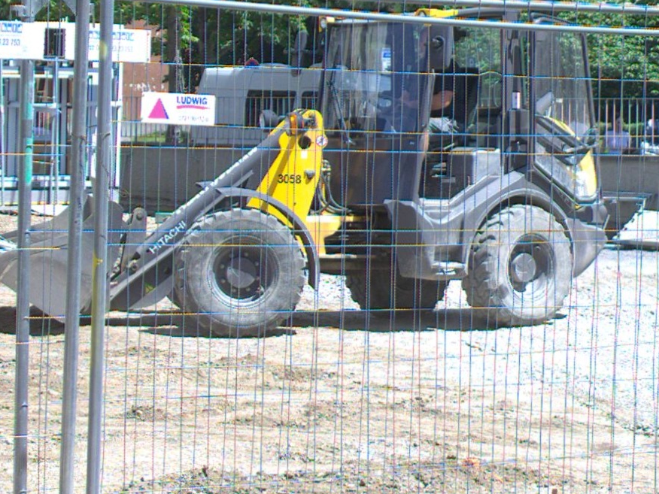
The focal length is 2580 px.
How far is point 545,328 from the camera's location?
19660 mm

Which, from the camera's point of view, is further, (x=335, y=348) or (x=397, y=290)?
(x=397, y=290)

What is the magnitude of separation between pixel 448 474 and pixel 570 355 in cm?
639

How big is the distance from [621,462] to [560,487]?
1.20m

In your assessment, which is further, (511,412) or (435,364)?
(435,364)

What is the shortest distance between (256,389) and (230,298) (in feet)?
11.0

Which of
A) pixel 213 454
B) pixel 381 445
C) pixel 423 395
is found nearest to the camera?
pixel 213 454

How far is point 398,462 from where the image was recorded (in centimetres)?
1263

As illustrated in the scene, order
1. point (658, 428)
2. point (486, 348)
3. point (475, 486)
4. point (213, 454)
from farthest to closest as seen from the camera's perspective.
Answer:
point (486, 348) > point (658, 428) > point (213, 454) > point (475, 486)

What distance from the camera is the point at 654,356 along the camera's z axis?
17910 mm

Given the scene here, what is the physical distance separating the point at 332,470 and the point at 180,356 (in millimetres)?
5393

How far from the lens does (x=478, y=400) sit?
1525cm

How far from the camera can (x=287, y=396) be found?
1545 centimetres

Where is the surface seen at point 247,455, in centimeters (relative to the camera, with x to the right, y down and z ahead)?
(-38, 97, 1218)

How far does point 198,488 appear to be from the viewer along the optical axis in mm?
10663

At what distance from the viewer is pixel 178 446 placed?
40.3 ft

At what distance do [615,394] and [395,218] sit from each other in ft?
15.4

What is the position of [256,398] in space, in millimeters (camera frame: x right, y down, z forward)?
(-428, 885, 15262)

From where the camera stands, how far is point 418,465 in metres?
11.7

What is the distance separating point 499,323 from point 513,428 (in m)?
6.28

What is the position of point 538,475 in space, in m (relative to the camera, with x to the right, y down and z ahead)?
(0.95, 1.04, 11.77)

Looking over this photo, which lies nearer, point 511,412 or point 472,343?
point 511,412

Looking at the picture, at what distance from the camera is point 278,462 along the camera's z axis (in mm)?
12092
